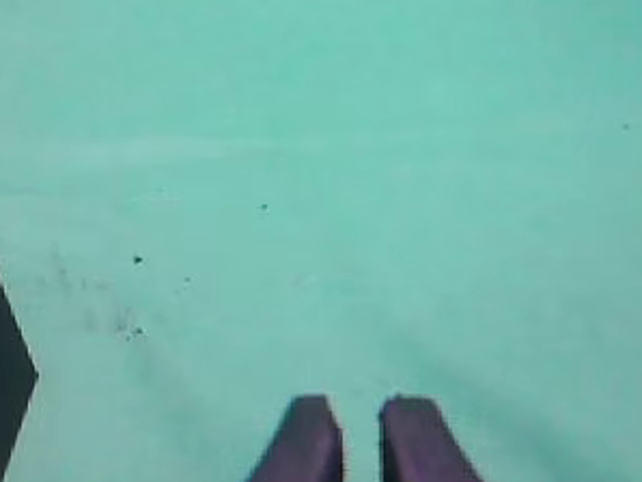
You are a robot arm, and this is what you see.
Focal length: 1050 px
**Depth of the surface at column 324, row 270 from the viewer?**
32.6 cm

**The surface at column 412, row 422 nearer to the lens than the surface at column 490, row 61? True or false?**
true

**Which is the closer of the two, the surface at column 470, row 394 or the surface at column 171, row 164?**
the surface at column 470, row 394

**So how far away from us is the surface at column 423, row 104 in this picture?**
39.1 cm

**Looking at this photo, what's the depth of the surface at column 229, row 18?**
45.6 cm

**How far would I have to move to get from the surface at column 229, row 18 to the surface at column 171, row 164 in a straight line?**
10.6 cm

